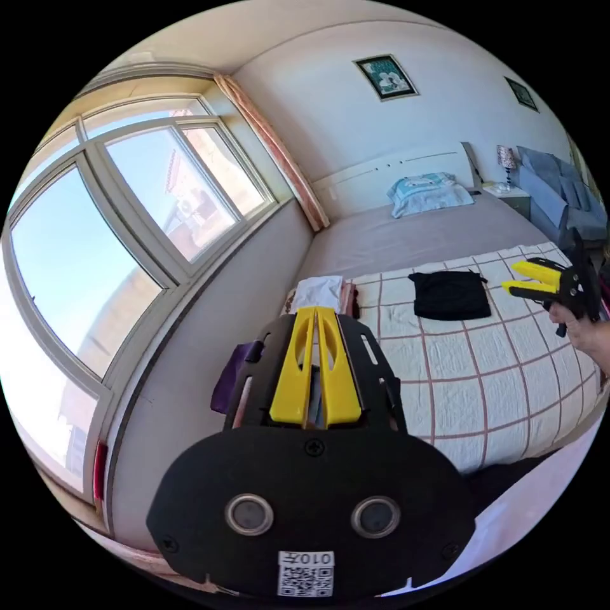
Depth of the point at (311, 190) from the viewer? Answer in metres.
That's 1.69 m.
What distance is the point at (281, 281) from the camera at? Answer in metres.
It's 1.38 m away.
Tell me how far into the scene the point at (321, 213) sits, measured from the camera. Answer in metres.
1.86 m or so.
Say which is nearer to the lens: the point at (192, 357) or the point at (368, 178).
The closer one is the point at (192, 357).
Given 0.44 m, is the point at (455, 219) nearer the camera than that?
No.
